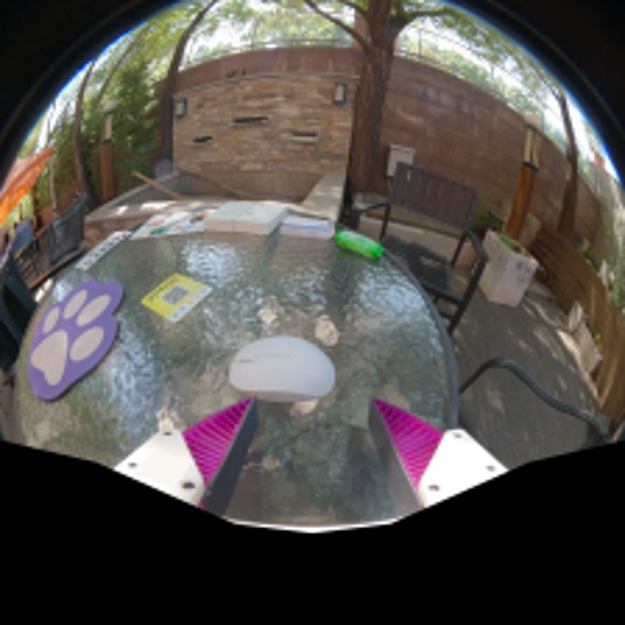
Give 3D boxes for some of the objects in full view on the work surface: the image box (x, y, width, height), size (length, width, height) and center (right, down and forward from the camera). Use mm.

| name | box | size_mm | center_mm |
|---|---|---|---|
| white computer mouse | [229, 335, 106, 67] | [91, 59, 37] | [-28, 56, 217] |

